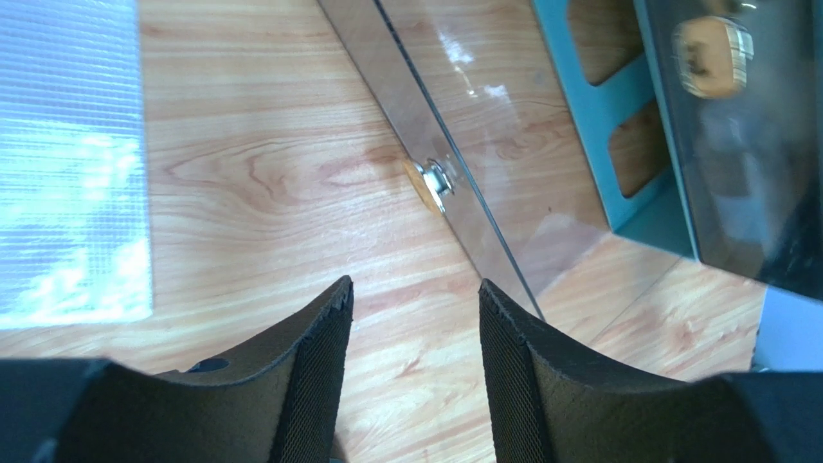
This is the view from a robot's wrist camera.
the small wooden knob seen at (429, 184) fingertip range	109 mm
